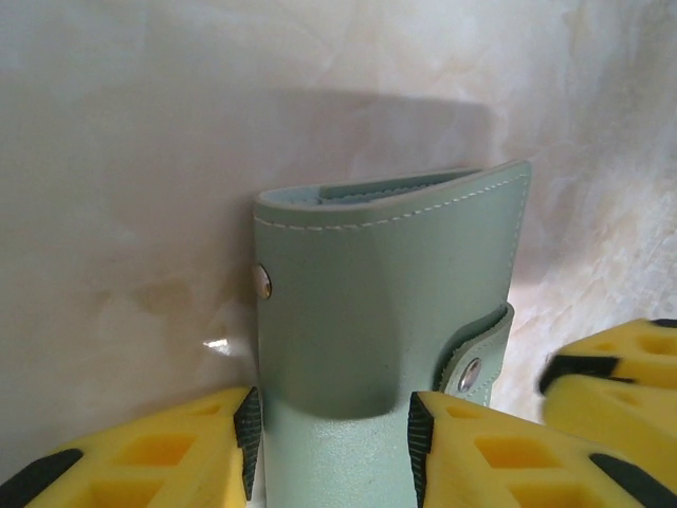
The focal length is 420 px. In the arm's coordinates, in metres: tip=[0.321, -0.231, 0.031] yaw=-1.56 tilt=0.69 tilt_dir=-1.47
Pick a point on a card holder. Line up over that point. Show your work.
Card holder: pixel (386, 306)
Going straight down, the gripper lands at: (335, 409)
Offset right in the image ≈ 0.006 m
Offset up in the image ≈ 0.027 m
Image right, in the arm's axes = (cos(yaw), sin(yaw)) = (cos(-1.56), sin(-1.56)) = (0.011, -1.000)
Image up, in the arm's axes = (-sin(yaw), cos(yaw)) = (1.000, 0.011)
Move = offset right × image right + offset up × image up = 0.006 × (0.011, -1.000) + 0.027 × (1.000, 0.011) = (0.027, -0.006) m
Target = tip + move = (0.321, -0.231) + (0.027, -0.006) = (0.348, -0.237) m
Length of the move = √(0.027² + (-0.006)²) = 0.028 m
Lined up already (within 0.02 m)? 0.028 ≥ 0.02, so no
